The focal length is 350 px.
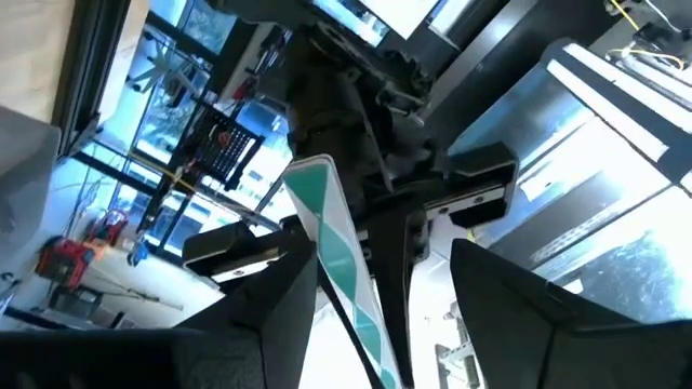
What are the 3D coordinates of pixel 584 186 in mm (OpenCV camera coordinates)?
(1697, -63, 2554)

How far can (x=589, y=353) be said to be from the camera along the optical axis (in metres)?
0.05

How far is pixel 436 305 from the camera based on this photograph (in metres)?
3.40

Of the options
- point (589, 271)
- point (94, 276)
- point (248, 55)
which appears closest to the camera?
point (248, 55)

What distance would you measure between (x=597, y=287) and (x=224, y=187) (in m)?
2.61

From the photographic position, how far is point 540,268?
2.75m

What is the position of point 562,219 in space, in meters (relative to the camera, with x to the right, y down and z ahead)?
(1.591, 0.189, 2.645)

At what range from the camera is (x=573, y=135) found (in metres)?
2.65

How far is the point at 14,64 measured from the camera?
1.174 feet

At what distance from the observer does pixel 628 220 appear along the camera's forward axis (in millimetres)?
2257

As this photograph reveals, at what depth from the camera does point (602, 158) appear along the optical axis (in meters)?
2.48

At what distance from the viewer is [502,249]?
3091 millimetres

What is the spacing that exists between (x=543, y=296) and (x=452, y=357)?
328.1 cm

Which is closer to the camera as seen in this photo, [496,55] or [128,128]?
[496,55]

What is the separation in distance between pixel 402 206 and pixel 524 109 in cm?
299.0

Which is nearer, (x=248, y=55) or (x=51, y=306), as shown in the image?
(x=248, y=55)

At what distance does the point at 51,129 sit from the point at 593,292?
2.86m
